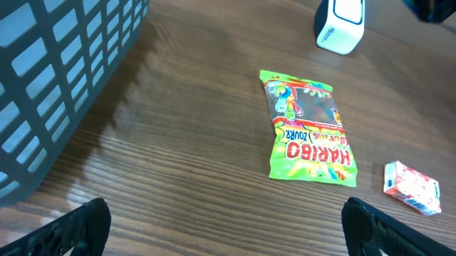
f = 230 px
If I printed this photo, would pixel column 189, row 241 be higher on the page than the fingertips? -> No.
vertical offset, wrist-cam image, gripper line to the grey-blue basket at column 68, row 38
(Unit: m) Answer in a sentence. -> For the arm to point straight at the grey-blue basket at column 68, row 38, its up/down shift in the gripper's own frame is 0.057 metres up.
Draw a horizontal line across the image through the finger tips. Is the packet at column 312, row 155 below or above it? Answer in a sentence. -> The packet at column 312, row 155 appears above the finger tips in the image.
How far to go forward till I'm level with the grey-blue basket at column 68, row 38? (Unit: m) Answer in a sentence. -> In the gripper's forward direction, the gap from the tips to the grey-blue basket at column 68, row 38 measures 0.113 metres.
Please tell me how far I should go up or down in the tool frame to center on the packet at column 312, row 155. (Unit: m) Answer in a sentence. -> In the gripper's own frame, the vertical correction needed to align with the packet at column 312, row 155 is 0.101 metres down.
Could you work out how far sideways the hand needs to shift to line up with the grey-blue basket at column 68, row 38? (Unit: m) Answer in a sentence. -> Relative to the jaws, the side-to-side position of the grey-blue basket at column 68, row 38 is 0.120 metres to the left.
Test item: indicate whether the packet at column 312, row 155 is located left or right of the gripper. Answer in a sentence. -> Measured against the claw, the packet at column 312, row 155 lies right.
